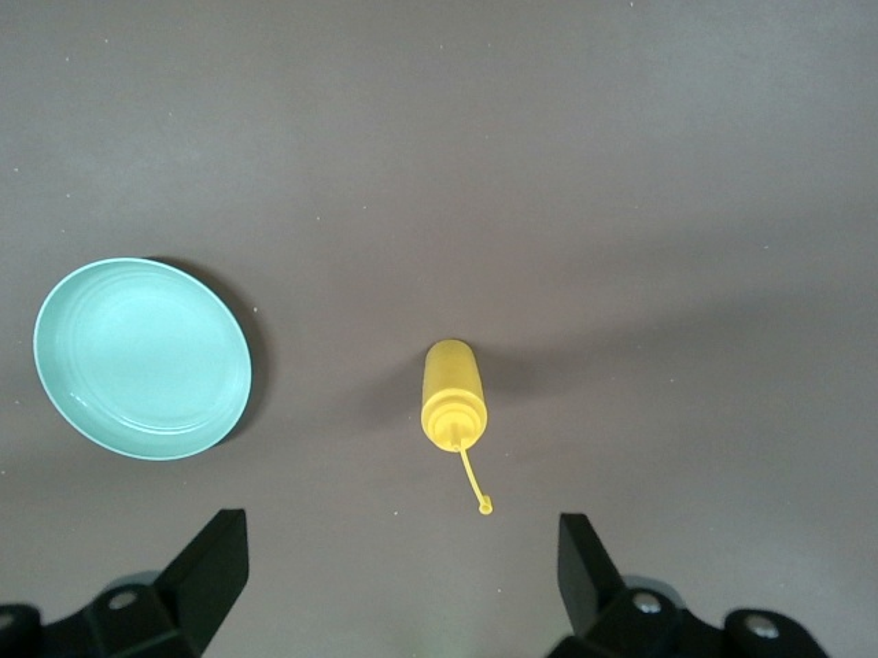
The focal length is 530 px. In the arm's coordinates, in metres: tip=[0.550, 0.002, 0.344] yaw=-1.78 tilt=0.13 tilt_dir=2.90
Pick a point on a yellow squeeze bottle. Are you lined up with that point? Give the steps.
Yellow squeeze bottle: at (453, 411)
Going straight down, the gripper lands at: (428, 304)
Error right in the image ≈ 0.019 m
Error up in the image ≈ -0.048 m
Image right, in the arm's axes = (cos(yaw), sin(yaw)) = (cos(-1.78), sin(-1.78)) = (-0.208, -0.978)
Image up, in the arm's axes = (-sin(yaw), cos(yaw)) = (0.978, -0.208)
Move = error right · image right + error up · image up = 0.019 · (-0.208, -0.978) + (-0.048) · (0.978, -0.208) = (-0.051, -0.009) m
New position = tip + move = (0.550, 0.002) + (-0.051, -0.009) = (0.499, -0.007) m
Length of the move = √((-0.051)² + (-0.009)²) = 0.052 m
Lined up (within 0.02 m)? 0.052 ≥ 0.02, so no
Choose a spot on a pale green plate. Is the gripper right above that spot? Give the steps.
Pale green plate: at (141, 355)
Going straight down, the gripper lands at: (428, 304)
Error right in the image ≈ -0.275 m
Error up in the image ≈ -0.045 m
Image right, in the arm's axes = (cos(yaw), sin(yaw)) = (cos(-1.78), sin(-1.78)) = (-0.208, -0.978)
Image up, in the arm's axes = (-sin(yaw), cos(yaw)) = (0.978, -0.208)
Move = error right · image right + error up · image up = -0.275 · (-0.208, -0.978) + (-0.045) · (0.978, -0.208) = (0.013, 0.278) m
New position = tip + move = (0.550, 0.002) + (0.013, 0.278) = (0.563, 0.280) m
Length of the move = √(0.013² + 0.278²) = 0.278 m
Lined up (within 0.02 m)? 0.278 ≥ 0.02, so no
